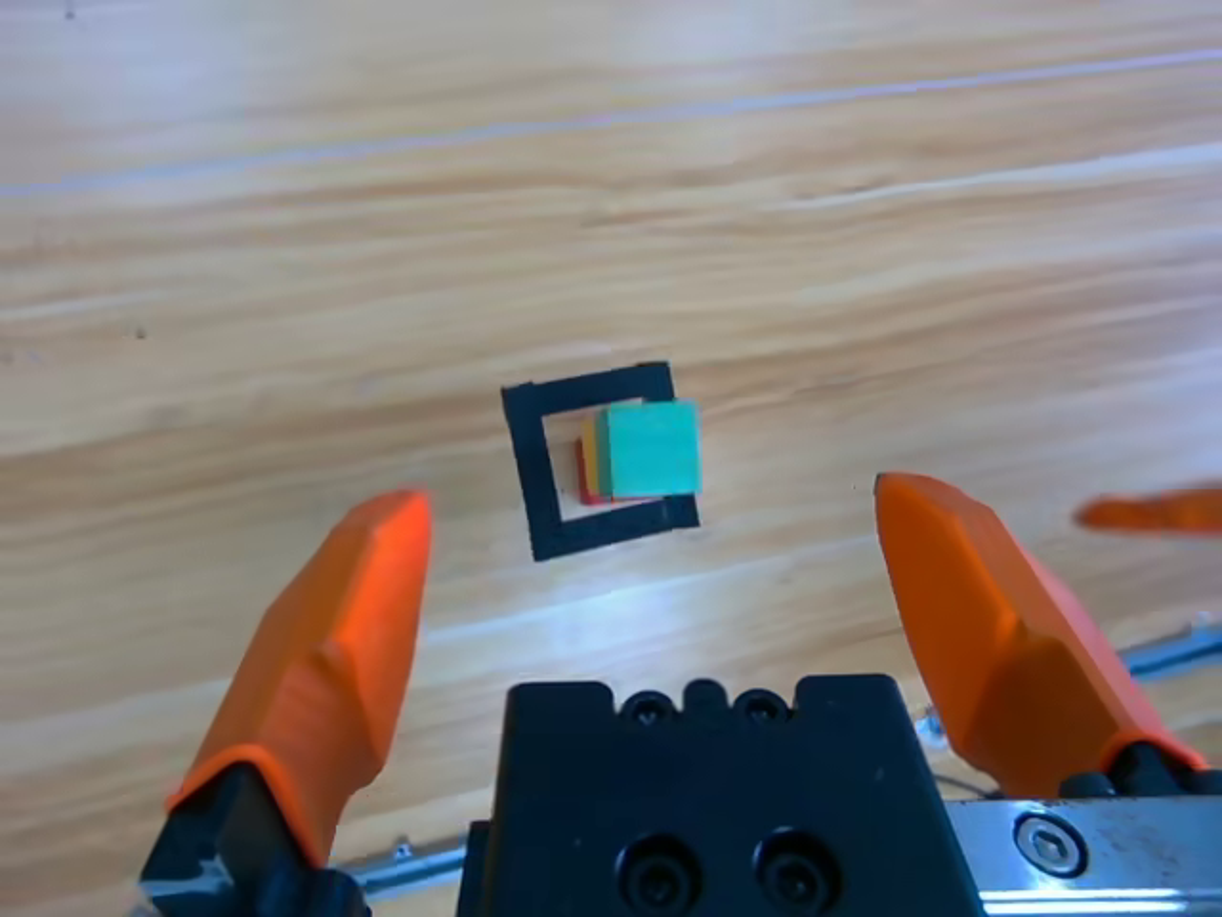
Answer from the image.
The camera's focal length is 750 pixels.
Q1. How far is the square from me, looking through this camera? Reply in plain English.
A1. Looks like 43.9 cm.

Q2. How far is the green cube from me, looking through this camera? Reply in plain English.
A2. Looks like 35.7 cm.

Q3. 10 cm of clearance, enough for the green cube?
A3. yes

